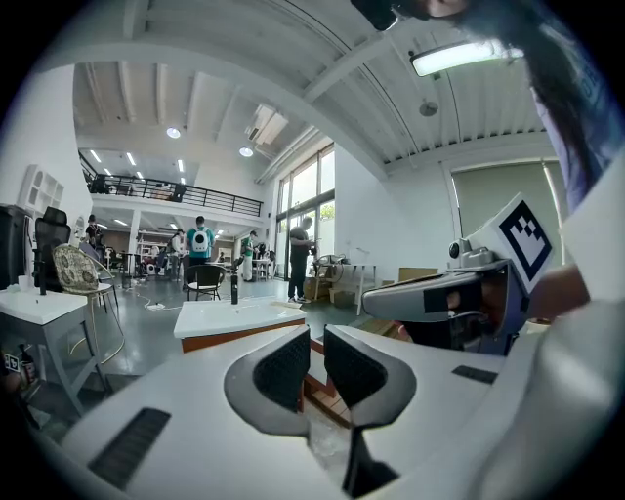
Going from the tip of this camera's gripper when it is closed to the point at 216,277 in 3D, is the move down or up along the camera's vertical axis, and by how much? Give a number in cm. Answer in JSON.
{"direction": "down", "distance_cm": 25.9}

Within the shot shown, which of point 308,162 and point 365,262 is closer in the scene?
point 365,262

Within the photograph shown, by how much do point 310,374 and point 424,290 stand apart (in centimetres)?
84.2

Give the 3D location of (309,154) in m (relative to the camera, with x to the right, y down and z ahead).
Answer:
(-0.176, -3.352, 4.541)

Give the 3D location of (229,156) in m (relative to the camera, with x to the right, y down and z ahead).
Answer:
(-3.737, -4.192, 5.291)

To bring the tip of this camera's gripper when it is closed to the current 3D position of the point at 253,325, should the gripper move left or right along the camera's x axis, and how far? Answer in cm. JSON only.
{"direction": "left", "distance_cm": 26.9}

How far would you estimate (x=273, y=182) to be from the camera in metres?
5.870

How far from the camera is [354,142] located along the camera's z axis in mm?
1653

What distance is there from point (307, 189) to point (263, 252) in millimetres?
2749

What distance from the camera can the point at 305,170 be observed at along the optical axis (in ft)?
16.035

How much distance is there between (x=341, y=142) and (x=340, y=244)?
200.1cm

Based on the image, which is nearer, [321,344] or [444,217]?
[321,344]

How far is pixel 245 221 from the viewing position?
593.9 cm

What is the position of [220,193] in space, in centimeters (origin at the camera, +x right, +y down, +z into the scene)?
(-393.5, -244.2, 534.4)

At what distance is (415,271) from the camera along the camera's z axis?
80.30 inches

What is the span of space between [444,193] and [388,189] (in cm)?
97.2

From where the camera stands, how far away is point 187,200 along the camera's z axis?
4683mm

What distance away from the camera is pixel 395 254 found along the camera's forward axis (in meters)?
2.322

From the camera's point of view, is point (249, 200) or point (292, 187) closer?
point (292, 187)

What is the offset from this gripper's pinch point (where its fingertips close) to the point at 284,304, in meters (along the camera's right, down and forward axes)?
(-0.188, 0.266, 0.754)

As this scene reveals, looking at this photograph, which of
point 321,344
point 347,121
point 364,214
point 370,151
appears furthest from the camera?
point 364,214

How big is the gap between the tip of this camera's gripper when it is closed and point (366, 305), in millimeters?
46

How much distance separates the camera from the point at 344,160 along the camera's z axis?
125.12 inches

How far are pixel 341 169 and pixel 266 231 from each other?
12.890ft

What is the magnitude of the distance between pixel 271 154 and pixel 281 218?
2.643 m

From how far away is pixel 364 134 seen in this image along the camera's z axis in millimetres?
1761

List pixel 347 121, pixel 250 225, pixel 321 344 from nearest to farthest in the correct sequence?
pixel 321 344 → pixel 347 121 → pixel 250 225
